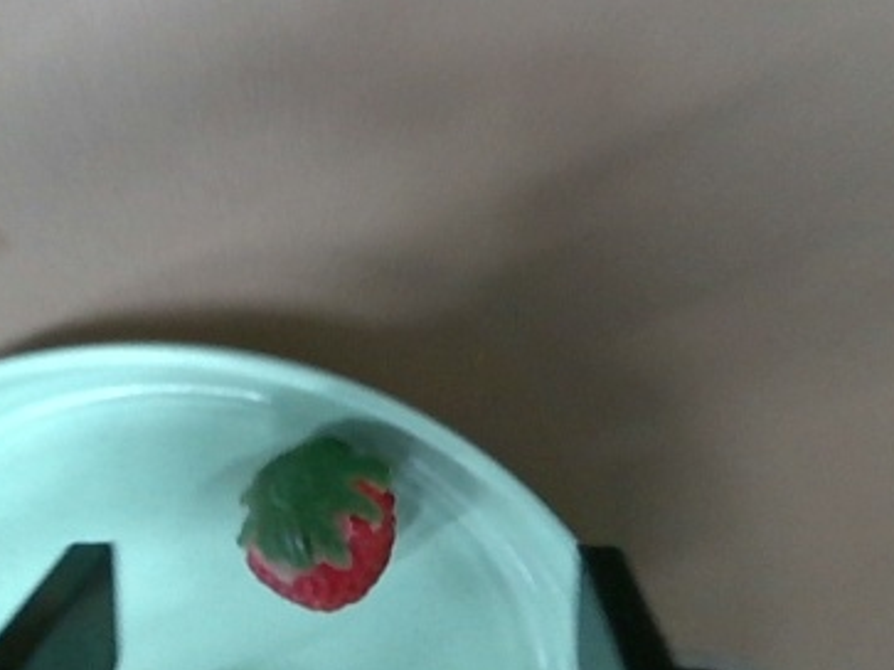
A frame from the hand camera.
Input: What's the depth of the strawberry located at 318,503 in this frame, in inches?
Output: 7.1 inches.
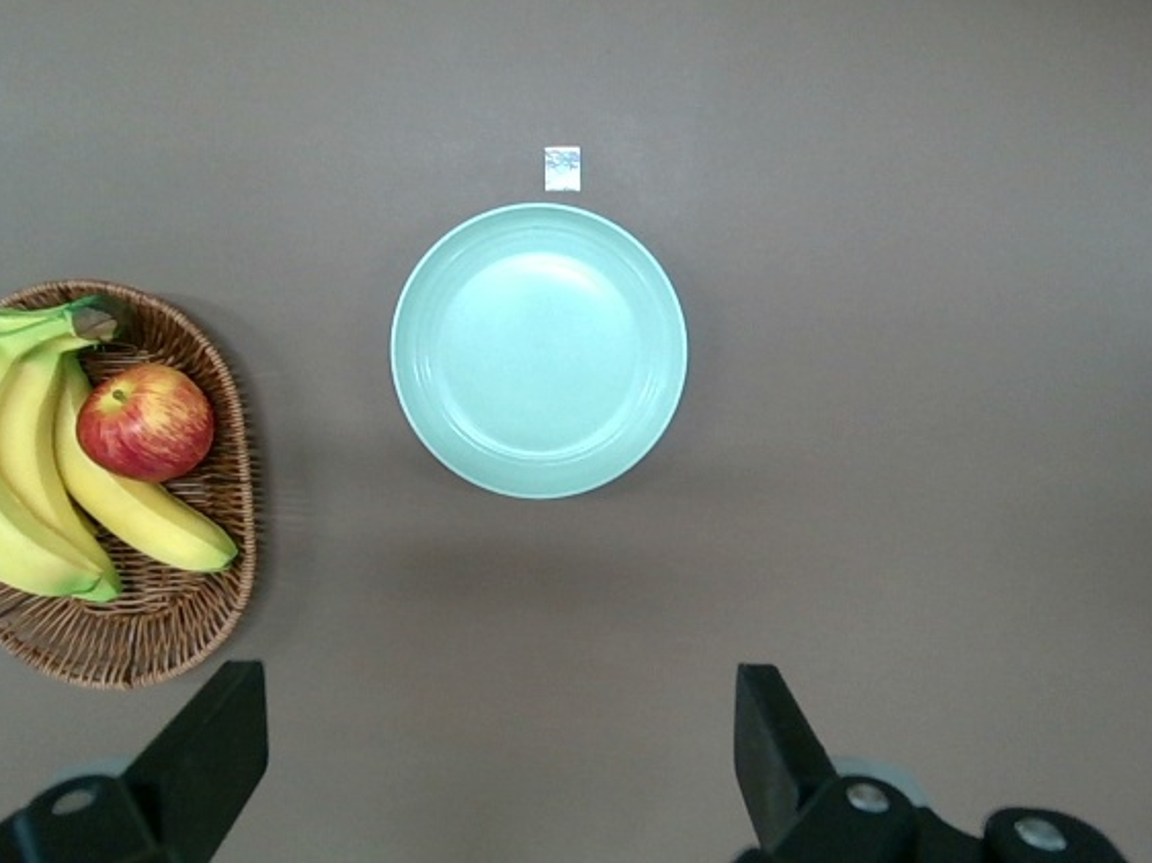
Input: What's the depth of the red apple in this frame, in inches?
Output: 19.1 inches.
